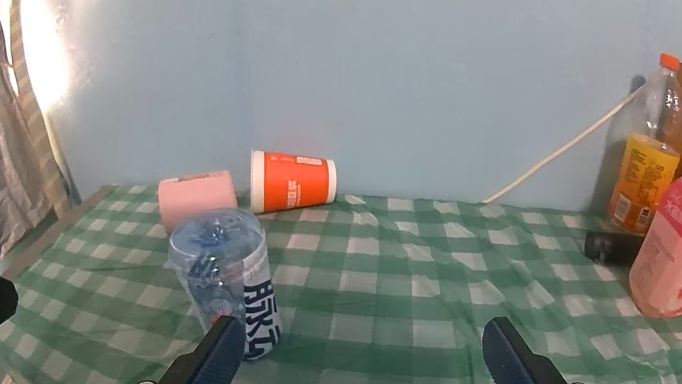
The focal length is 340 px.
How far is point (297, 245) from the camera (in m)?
0.388
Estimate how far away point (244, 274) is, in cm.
20.9
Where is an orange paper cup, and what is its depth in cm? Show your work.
Position in the image: (285, 181)
Endpoints: (251, 181), (336, 181)
Apparent size = 336 - 251 = 85 px
Actual size ≈ 11.0 cm
Distance from the camera = focal length × actual size / apparent size = 340 × 11.0 / 85 = 44.0 cm
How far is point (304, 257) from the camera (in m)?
0.370
